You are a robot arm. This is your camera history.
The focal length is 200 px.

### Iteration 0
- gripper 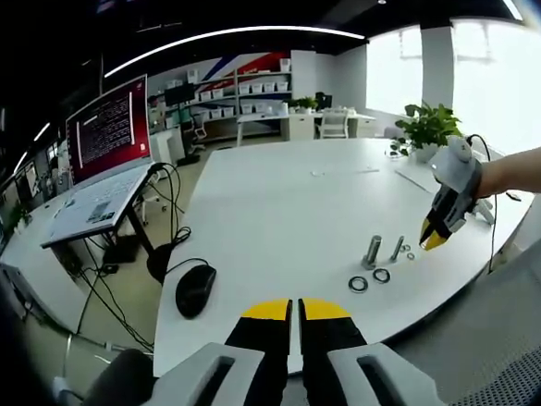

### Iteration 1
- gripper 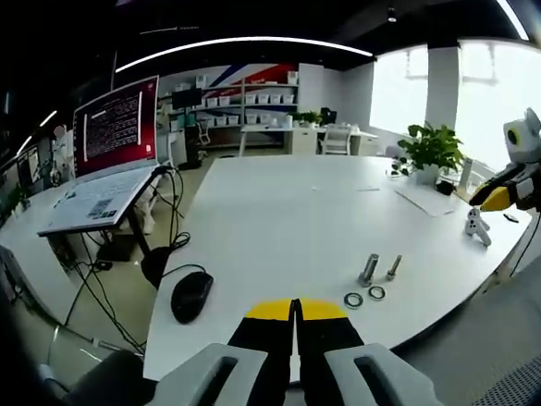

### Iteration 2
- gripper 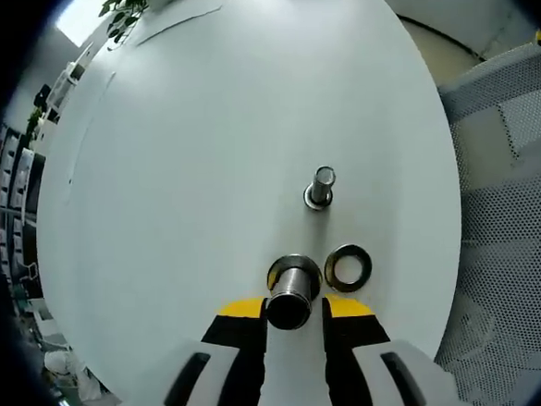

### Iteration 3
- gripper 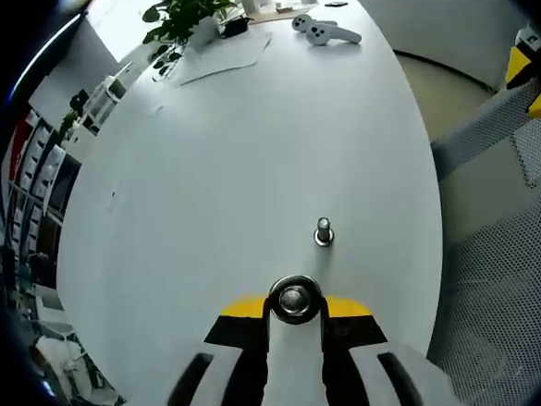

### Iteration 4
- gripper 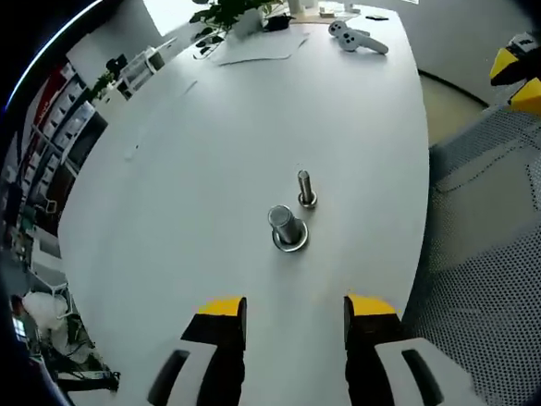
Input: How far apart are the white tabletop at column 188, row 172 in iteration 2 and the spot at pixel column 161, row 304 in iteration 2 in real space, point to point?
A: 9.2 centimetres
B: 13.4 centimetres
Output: B
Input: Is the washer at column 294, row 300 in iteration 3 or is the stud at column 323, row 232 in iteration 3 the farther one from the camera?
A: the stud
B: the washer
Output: A
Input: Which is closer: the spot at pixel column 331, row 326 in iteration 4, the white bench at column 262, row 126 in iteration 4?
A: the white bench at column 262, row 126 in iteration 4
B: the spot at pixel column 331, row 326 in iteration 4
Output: B
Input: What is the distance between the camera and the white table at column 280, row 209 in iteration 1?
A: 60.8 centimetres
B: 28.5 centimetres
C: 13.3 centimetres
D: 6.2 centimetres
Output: A
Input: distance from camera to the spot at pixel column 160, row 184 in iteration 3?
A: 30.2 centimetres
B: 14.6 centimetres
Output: A
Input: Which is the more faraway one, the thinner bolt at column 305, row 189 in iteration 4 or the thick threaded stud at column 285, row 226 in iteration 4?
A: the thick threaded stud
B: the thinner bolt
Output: B
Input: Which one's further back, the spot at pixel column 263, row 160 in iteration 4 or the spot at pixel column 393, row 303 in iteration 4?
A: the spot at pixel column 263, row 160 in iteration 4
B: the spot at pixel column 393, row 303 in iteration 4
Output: A
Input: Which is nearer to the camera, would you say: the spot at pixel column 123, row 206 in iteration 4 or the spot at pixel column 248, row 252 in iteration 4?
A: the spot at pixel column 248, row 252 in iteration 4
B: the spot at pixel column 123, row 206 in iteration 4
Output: A
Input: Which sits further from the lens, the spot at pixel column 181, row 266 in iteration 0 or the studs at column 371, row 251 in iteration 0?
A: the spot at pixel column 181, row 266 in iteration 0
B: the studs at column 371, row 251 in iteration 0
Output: A
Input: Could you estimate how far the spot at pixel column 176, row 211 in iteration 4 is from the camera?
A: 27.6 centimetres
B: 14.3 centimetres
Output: A
